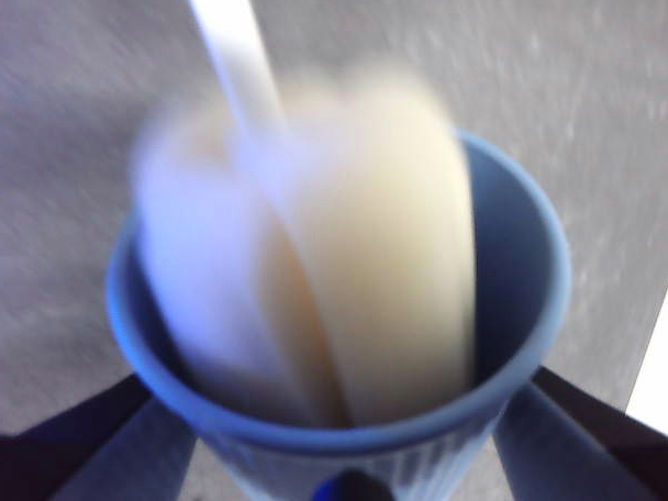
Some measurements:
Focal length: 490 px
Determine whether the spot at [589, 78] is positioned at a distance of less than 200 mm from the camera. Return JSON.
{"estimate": false}
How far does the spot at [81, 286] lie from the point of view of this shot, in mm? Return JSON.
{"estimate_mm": 175}
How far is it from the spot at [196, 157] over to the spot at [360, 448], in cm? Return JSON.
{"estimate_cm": 7.2}
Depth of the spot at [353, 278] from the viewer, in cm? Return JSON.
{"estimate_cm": 10.4}
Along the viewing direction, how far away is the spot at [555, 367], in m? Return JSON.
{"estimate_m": 0.494}
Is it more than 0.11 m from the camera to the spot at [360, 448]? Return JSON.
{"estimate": false}
